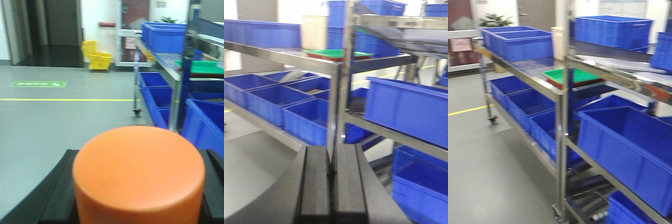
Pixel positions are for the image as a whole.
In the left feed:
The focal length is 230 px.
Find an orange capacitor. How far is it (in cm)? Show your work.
Location: (139, 161)
Endpoints: (73, 174), (205, 174)
Size in the image = 205 - 73 = 132 px
Real size: about 4.6 cm
Distance = focal length * real size / size in the image = 230 * 4.6 / 132 = 8.0 cm
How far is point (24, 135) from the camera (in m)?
2.120
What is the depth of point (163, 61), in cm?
137.2
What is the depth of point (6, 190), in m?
1.507
